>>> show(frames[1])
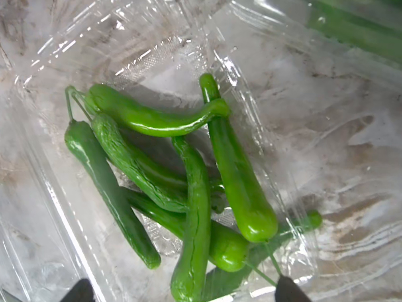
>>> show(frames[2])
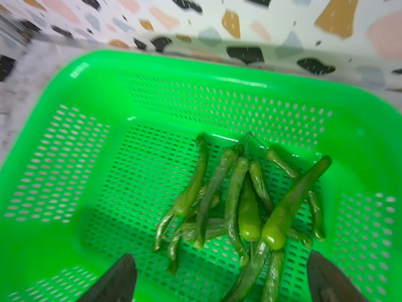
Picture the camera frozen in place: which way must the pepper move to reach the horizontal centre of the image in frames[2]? left
